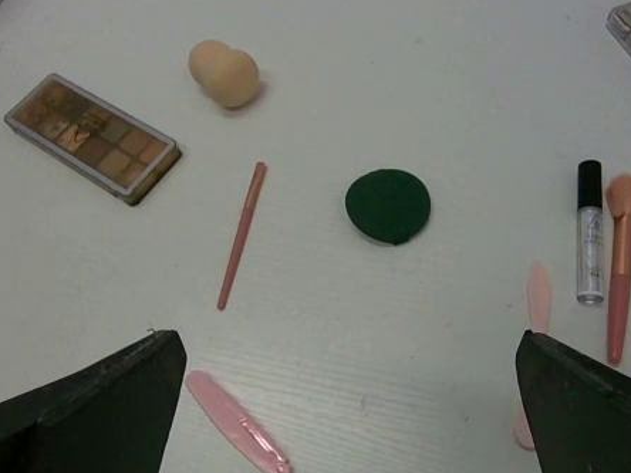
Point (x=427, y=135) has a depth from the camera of 37.0cm.
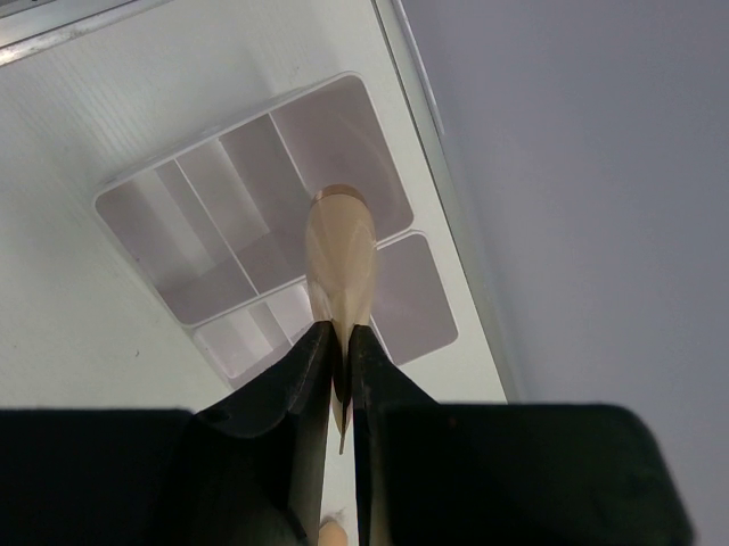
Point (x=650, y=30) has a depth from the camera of 25.3cm.
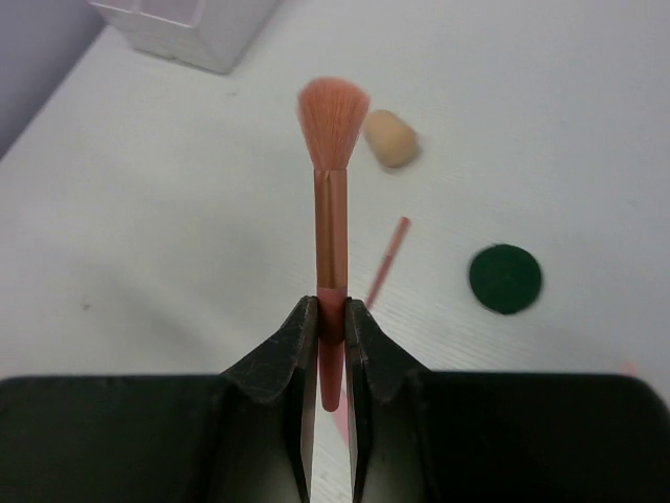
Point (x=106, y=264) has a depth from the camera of 42.4cm.
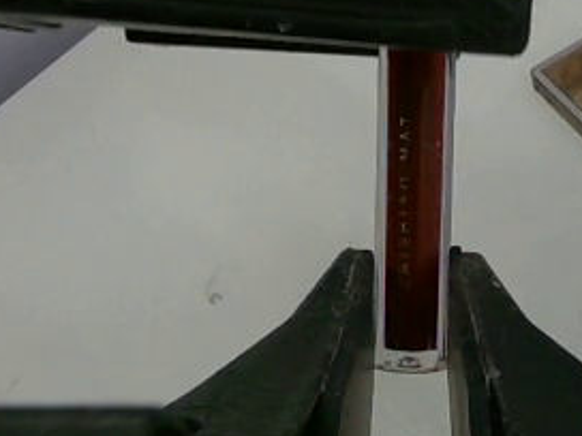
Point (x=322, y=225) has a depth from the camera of 46.4cm.
